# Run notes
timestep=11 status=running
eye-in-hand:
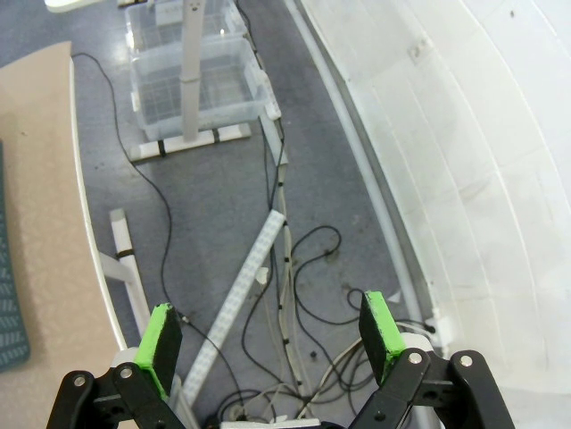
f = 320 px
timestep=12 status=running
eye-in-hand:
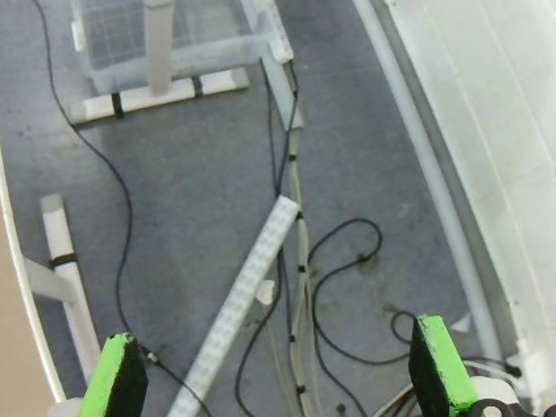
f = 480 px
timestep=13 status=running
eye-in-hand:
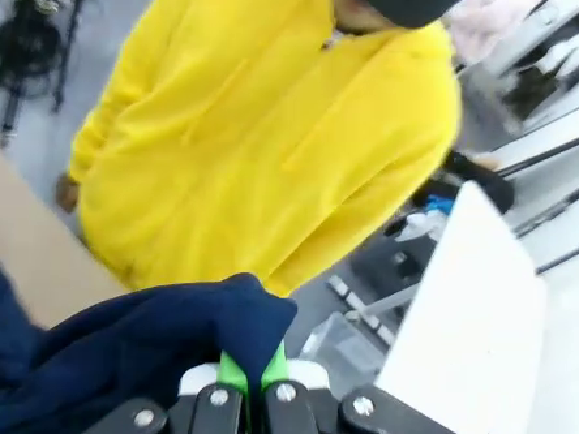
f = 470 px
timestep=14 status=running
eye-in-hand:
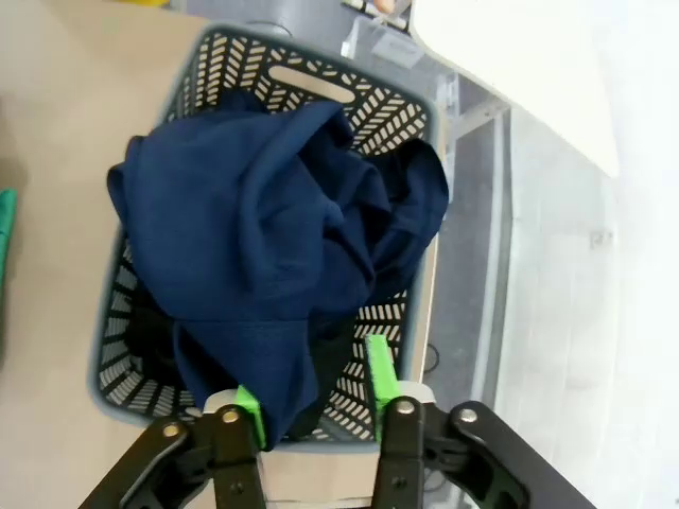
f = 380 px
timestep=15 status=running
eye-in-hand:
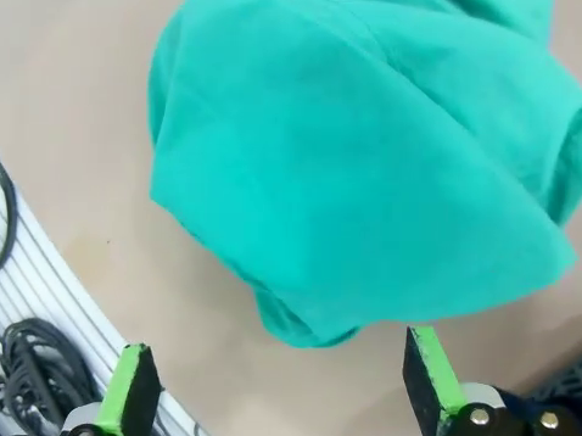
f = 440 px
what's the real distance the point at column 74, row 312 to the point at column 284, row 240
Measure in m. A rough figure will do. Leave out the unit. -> 0.5
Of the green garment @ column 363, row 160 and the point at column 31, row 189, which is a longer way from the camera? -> point at column 31, row 189
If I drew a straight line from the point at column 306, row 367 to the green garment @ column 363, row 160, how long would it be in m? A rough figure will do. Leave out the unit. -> 0.2
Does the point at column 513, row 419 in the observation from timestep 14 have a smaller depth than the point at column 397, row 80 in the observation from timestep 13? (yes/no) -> no
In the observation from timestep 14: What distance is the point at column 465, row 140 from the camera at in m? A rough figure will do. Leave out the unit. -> 1.7
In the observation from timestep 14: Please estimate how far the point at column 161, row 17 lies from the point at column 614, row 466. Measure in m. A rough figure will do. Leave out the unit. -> 1.5
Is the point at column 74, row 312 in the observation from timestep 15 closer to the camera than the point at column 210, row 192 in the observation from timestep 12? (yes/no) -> yes
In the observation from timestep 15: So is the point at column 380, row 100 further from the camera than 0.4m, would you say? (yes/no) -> no
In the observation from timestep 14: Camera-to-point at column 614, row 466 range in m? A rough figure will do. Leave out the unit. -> 0.9
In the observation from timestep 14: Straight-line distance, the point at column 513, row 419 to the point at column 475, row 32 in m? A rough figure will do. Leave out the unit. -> 1.3
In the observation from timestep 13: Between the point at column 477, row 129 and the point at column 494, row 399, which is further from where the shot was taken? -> point at column 477, row 129
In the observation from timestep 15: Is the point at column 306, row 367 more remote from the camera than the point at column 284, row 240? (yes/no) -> yes
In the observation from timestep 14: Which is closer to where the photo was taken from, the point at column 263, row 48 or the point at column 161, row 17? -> point at column 263, row 48
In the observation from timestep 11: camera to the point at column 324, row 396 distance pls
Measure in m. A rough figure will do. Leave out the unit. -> 1.1
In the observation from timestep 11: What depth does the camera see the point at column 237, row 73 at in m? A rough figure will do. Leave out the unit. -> 1.4
